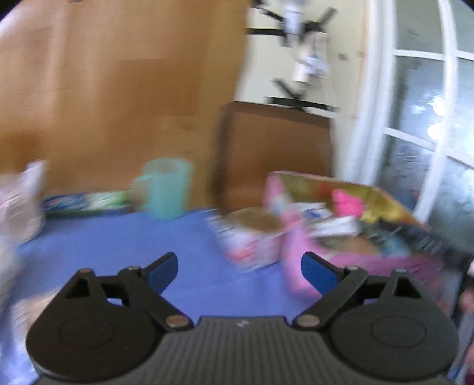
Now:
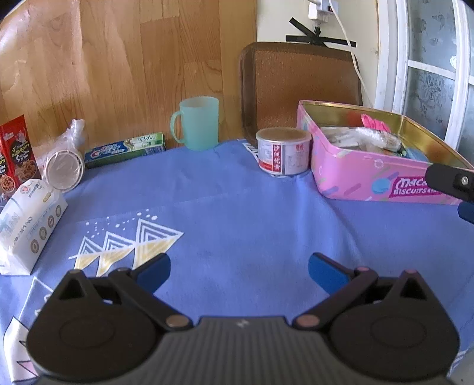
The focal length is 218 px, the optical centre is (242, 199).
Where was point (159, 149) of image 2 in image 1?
[121, 211]
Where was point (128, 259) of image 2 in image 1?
hidden
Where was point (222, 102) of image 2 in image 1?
[193, 167]
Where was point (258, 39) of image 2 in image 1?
[240, 98]
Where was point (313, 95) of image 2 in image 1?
[286, 162]
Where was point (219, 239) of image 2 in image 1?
hidden
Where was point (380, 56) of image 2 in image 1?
[356, 121]
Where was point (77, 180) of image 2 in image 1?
[33, 234]
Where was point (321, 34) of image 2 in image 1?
[302, 98]
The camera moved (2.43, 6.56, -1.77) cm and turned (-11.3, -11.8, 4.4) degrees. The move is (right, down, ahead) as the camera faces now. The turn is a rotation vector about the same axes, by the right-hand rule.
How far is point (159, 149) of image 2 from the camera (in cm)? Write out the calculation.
Match in image 1: (121, 211)
Lens distortion: too large to triangulate
Depth by eye ≈ 44.0 cm
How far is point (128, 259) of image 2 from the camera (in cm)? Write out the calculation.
Match in image 1: hidden, so can't triangulate
Depth by eye ≈ 19.6 cm
